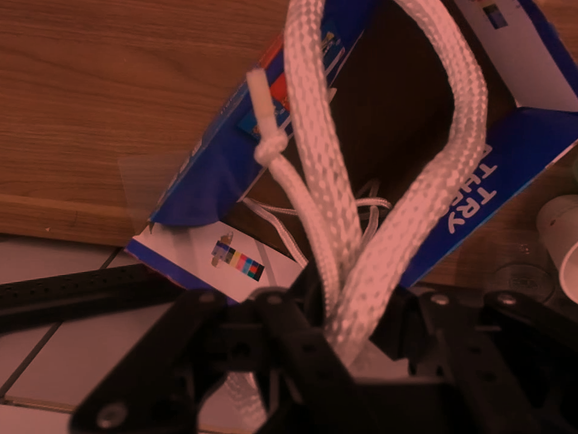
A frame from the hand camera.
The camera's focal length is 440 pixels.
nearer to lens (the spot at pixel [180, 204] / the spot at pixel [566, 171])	the spot at pixel [180, 204]
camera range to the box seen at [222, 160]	29.2 cm
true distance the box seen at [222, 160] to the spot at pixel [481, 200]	16.7 cm
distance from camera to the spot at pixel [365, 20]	31.9 cm
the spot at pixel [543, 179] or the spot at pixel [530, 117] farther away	the spot at pixel [543, 179]
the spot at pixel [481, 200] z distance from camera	28.8 cm
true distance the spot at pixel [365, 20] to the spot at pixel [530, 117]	12.8 cm
